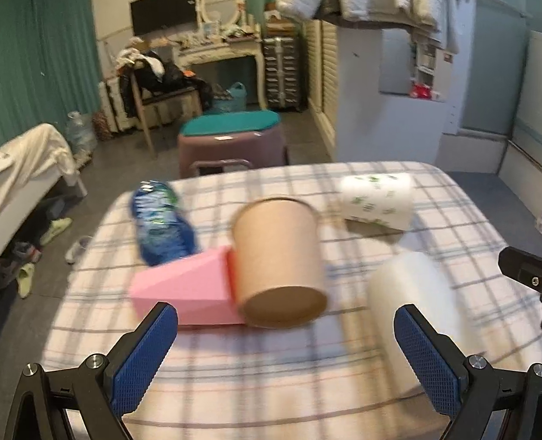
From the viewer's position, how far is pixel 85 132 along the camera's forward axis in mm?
2159

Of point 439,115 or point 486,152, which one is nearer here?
point 439,115

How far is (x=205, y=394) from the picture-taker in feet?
0.580

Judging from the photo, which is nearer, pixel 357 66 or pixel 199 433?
pixel 199 433

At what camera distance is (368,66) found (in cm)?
99.4

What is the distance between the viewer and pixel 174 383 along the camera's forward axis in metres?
0.185

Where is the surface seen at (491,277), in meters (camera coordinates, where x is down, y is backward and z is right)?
(0.064, -0.223, 0.256)

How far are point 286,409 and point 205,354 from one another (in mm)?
85

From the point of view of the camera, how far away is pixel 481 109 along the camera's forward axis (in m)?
1.090

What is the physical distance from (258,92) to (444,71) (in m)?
1.701

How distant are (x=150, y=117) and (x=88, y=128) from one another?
833mm

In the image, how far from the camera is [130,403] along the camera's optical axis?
2.40 inches

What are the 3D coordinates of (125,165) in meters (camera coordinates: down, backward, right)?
(-0.431, -1.813, -1.129)

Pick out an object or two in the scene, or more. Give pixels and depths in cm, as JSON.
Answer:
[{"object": "brown cup", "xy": [280, 263], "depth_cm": 18.8}, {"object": "pink box", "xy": [185, 293], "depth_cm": 19.7}]

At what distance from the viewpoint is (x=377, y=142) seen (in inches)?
48.95

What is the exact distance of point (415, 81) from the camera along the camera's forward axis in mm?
1301

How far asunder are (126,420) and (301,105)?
8.162 ft

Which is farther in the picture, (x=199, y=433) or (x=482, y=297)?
(x=482, y=297)
